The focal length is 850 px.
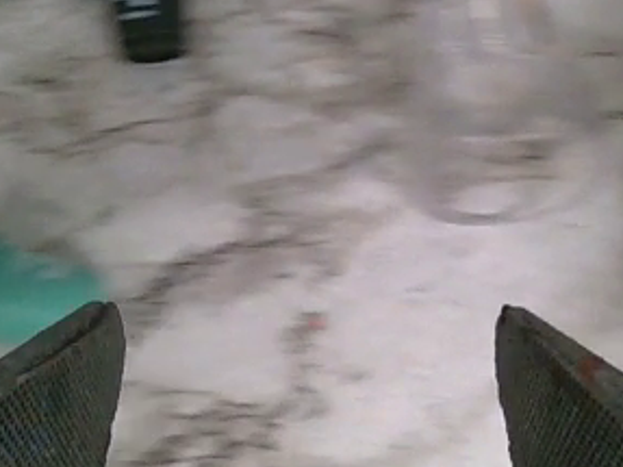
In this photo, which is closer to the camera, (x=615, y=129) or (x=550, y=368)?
(x=550, y=368)

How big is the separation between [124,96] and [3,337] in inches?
3.73

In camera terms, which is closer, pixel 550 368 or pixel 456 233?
pixel 550 368

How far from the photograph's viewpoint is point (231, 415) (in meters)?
0.274

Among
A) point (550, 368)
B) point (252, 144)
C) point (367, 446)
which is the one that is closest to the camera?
point (550, 368)

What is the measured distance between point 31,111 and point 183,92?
5.3 cm

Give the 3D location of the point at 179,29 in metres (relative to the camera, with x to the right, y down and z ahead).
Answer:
(-0.044, -0.068, 0.284)

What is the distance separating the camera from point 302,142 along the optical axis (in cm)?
29.8

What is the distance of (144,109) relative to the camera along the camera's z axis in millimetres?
297

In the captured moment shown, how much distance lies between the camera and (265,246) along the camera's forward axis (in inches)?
11.35

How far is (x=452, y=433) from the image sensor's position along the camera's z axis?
277 mm

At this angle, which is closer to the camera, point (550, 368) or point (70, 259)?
point (550, 368)

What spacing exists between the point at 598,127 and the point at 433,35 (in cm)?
6.9

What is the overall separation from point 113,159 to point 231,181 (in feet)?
0.134

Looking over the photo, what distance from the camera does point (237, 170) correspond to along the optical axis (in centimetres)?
29.4

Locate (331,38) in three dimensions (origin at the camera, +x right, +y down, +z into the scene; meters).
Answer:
(0.007, -0.071, 0.308)

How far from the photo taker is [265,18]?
12.13 inches

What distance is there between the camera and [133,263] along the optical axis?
284mm

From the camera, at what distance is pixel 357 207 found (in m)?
0.294

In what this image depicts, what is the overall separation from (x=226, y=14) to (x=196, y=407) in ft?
0.457

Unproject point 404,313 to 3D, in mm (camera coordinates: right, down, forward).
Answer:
(31, 27, 286)

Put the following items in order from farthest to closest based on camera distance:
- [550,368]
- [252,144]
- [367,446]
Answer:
[252,144] > [367,446] > [550,368]

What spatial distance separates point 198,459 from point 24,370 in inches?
6.72
